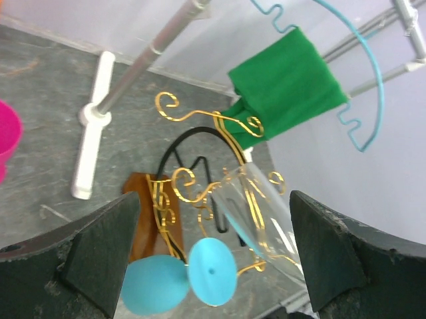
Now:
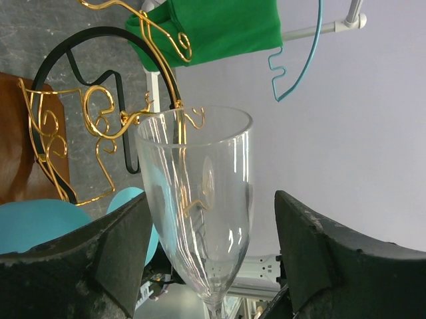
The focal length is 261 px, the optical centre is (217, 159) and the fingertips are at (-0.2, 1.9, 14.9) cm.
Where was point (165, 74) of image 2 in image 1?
[234, 151]
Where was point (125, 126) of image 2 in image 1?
[204, 192]
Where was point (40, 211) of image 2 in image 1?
[154, 261]
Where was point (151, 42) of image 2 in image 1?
[224, 130]
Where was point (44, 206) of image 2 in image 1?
[157, 259]
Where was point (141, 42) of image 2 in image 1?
[216, 132]
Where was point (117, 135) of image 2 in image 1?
[197, 200]
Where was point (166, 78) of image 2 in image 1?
[235, 154]
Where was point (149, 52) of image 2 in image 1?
[222, 138]
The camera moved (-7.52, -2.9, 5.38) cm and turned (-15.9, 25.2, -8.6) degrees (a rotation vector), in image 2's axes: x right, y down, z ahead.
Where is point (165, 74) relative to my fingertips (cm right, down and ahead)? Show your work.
In image 1: (234, 151)
Lens distortion: small
Without the rotation = (234, 151) rotated by (15.9, -25.2, 8.6) degrees = (119, 65)
Disparity in x = 119 - 165 = -46 px
Pixels from centre = 119 - 217 = -98 px
Depth = (focal length * move right - pixels from centre * move ahead) / disparity = (261 * (-7.52) - (-98) * 5.38) / (-46) = (-1962.72 - (-527.24)) / (-46) = -1435.48 / (-46) = 31.2 cm
Right of the camera = (x - centre x) * depth / focal length = (165 - 217) * 31.2 / 261 = -6.2 cm
Down from the camera = (y - centre y) * depth / focal length = (74 - 159) * 31.2 / 261 = -10.2 cm
Offset = (right, down, depth) - fingertips = (-6.2, -10.2, 31.2) - (-0.2, 1.9, 14.9) = (-6.0, -12.1, 16.3) cm
Between the fingers? no
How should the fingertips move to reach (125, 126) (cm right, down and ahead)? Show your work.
In image 1: (204, 192)
Lens distortion: small
Without the rotation = (204, 192) rotated by (15.9, -25.2, 8.6) degrees = (77, 105)
Disparity in x = 77 - 125 = -48 px
Pixels from centre = 77 - 217 = -140 px
Depth = (focal length * move right - pixels from centre * move ahead) / disparity = (261 * (-7.52) - (-140) * 5.38) / (-48) = (-1962.72 - (-753.2)) / (-48) = -1209.52 / (-48) = 25.2 cm
Right of the camera = (x - centre x) * depth / focal length = (125 - 217) * 25.2 / 261 = -8.9 cm
Down from the camera = (y - centre y) * depth / focal length = (126 - 159) * 25.2 / 261 = -3.2 cm
Offset = (right, down, depth) - fingertips = (-8.9, -3.2, 25.2) - (-0.2, 1.9, 14.9) = (-8.7, -5.1, 10.3) cm
Between the fingers? no
